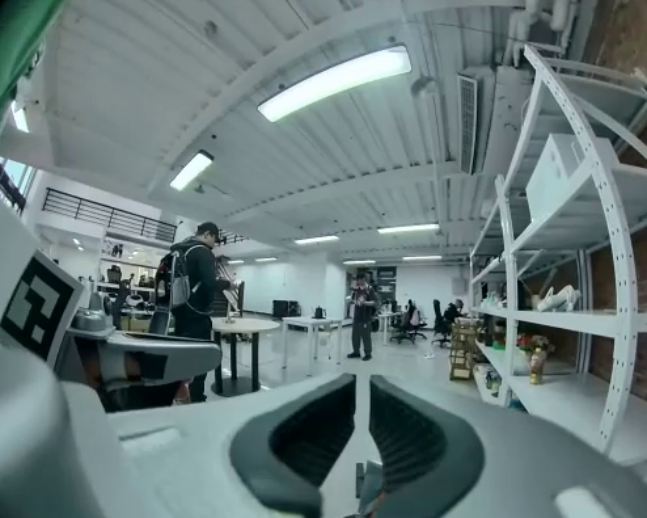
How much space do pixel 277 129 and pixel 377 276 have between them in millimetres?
4362

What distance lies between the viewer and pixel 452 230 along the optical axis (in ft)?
12.910

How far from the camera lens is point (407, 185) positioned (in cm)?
289.9

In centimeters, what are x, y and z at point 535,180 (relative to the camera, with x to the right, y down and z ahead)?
(97.8, -41.8, 59.1)

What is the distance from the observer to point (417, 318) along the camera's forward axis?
4.572 metres

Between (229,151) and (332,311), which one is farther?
(332,311)

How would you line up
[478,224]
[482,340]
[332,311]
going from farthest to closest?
[332,311]
[478,224]
[482,340]

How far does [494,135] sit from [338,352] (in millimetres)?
3474

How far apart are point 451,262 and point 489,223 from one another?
370.8cm

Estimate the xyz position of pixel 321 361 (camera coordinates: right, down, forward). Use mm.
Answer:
(-79, 1767, 3185)

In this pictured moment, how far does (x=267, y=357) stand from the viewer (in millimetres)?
3263

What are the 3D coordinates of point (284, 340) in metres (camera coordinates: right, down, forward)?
(-0.616, 1.218, 2.877)

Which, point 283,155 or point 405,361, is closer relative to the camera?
point 283,155

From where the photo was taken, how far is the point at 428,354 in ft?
11.109

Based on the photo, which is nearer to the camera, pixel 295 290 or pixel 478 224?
pixel 478 224

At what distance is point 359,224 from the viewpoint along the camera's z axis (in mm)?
4721

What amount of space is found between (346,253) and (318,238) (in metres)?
1.195

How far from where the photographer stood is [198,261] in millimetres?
1417

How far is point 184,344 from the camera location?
0.475ft

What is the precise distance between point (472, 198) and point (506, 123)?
204.4 centimetres

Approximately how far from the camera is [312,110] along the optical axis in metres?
1.841

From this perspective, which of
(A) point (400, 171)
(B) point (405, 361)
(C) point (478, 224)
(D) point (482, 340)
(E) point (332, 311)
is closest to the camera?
(D) point (482, 340)

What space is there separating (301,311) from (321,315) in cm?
246.8
